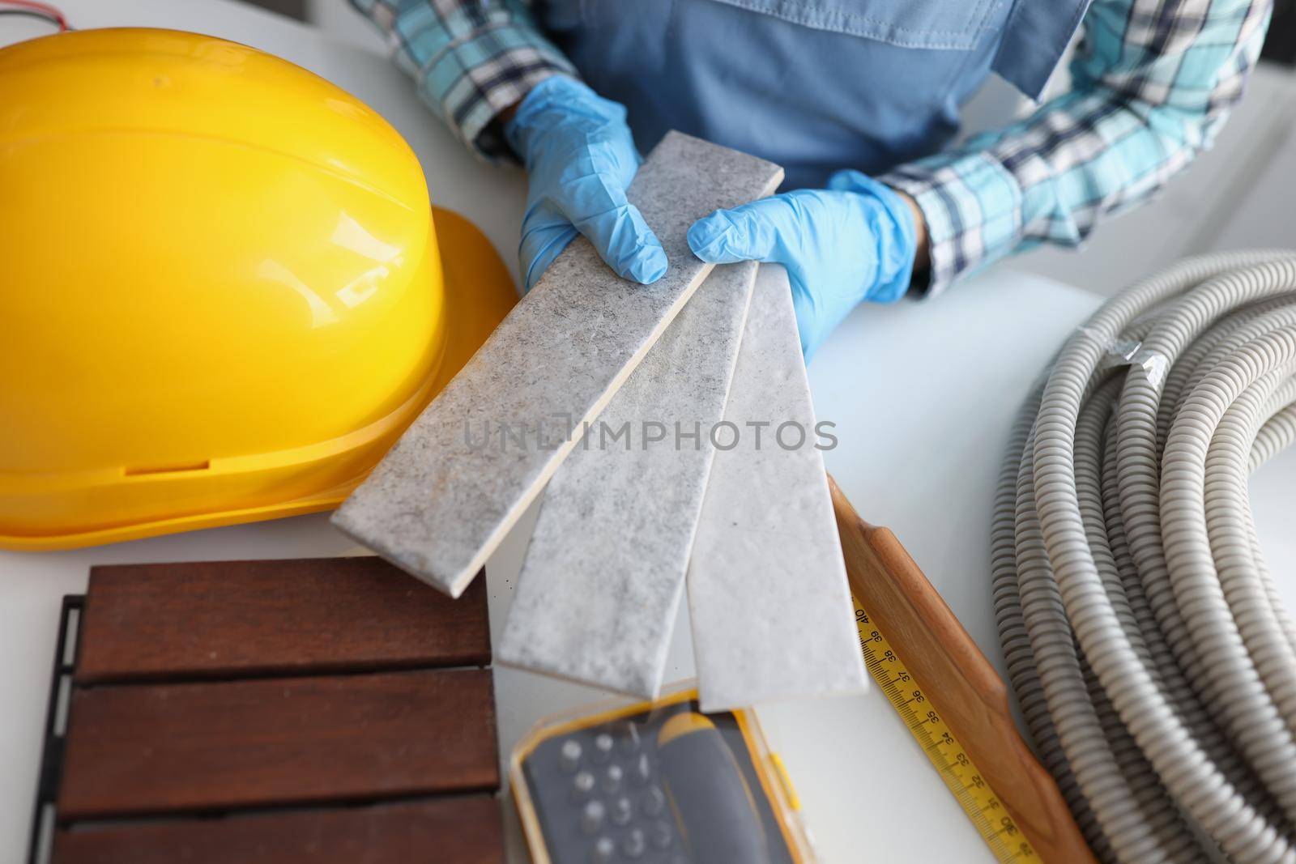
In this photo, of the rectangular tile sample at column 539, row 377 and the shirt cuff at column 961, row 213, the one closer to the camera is the rectangular tile sample.
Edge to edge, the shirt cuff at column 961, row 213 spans 7.5 centimeters.
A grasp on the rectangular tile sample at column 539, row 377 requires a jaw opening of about 6.0 centimeters.
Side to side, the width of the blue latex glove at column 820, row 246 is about 11.0 centimeters.
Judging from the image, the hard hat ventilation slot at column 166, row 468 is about 4.1 centimeters long.
